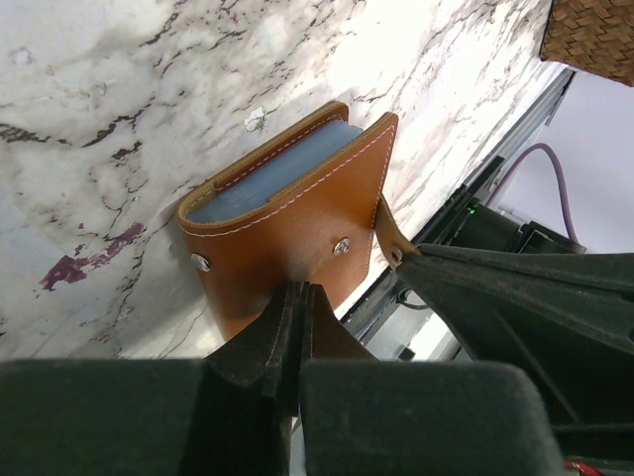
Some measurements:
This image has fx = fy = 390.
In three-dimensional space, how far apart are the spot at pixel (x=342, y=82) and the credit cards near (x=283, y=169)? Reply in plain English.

4.2 cm

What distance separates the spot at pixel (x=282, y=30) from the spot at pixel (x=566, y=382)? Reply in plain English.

I'd say 14.4 cm.

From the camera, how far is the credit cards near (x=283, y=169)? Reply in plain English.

11.7 cm or so.

